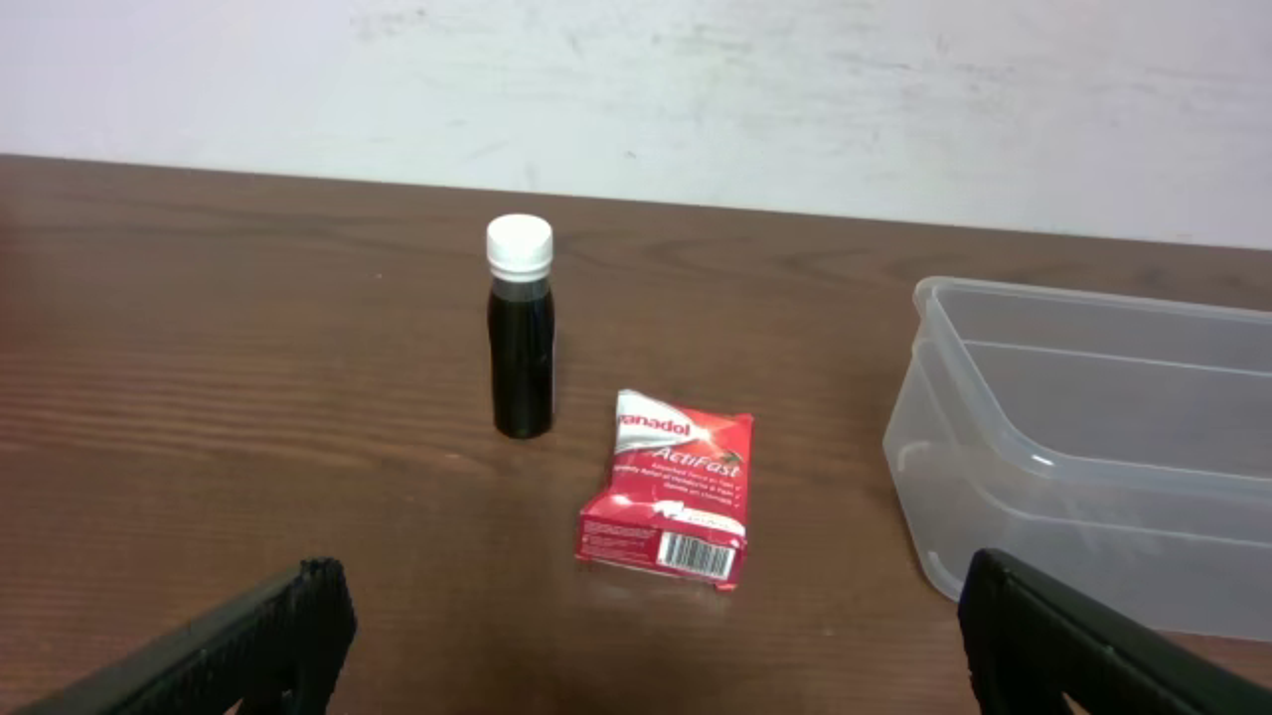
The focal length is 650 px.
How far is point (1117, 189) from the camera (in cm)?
58.9
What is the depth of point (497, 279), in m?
0.294
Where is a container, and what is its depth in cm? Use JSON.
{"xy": [1080, 437], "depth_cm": 37.2}
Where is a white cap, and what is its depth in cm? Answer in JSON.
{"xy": [519, 231], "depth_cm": 29.1}
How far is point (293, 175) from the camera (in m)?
0.549
